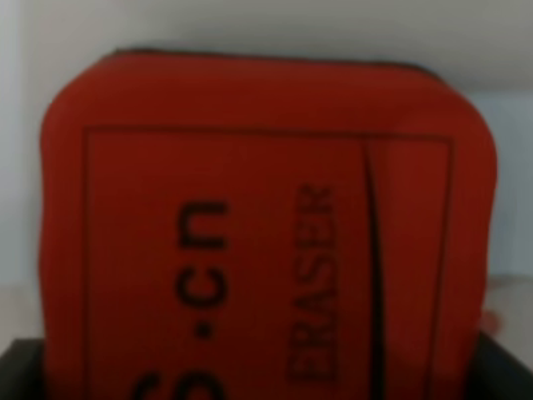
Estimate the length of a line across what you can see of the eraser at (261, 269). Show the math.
Actual span ≈ 6.2 cm
Edge pixels: (39, 269), (485, 269)
Span in the image = 485 - 39 = 446 px
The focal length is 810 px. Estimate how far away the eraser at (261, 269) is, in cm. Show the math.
Distance from the camera = focal length · actual span / span in the image = 810 · 6.2 / 446 = 11.3 cm
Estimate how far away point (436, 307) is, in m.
0.114
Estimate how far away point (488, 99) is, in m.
0.142
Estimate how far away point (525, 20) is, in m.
0.137
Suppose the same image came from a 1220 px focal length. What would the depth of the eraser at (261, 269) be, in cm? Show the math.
Distance from the camera = focal length · actual span / span in the image = 1220 · 6.2 / 446 = 17.0 cm
